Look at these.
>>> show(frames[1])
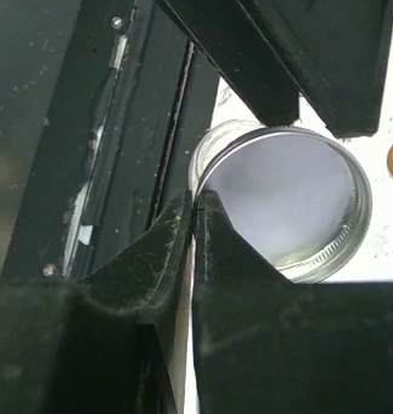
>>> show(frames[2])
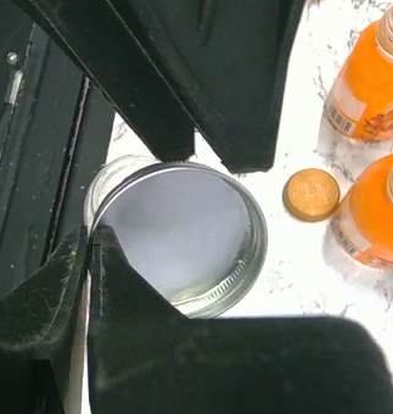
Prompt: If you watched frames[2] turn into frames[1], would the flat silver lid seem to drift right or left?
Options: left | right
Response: right

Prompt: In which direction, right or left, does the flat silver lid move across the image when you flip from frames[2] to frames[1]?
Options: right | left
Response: right

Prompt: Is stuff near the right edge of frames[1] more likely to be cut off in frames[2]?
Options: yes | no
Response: no

